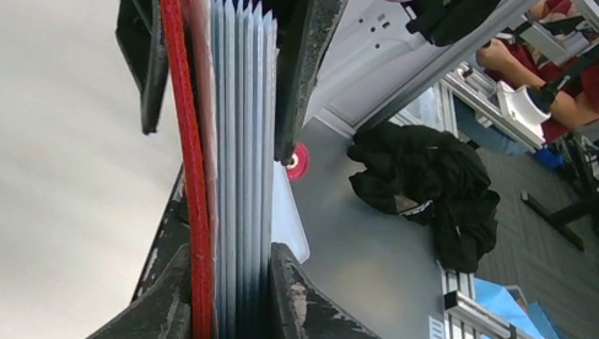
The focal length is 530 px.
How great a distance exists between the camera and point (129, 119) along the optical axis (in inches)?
27.37

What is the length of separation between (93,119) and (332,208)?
1.318 feet

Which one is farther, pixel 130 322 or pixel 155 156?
pixel 155 156

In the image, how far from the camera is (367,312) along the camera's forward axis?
79.5cm

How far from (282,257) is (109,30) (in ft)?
2.411

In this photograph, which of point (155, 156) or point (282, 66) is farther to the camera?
point (155, 156)

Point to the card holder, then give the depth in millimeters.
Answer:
[238, 95], 108 millimeters

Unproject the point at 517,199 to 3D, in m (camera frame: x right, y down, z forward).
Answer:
(1.389, 0.196, 3.573)

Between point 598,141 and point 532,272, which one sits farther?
point 598,141

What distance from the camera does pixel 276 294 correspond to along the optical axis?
104 millimetres

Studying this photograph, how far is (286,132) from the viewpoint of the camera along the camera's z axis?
0.666 feet

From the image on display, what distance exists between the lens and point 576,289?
134.61 inches

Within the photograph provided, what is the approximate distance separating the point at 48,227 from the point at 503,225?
10.129 ft

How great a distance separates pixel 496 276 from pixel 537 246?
2.283 feet

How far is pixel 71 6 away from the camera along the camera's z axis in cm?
73.9

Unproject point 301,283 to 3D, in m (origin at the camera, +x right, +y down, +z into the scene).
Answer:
(0.000, 0.023, 0.108)

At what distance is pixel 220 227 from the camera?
10.9 cm

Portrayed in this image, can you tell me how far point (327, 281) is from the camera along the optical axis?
0.773 meters
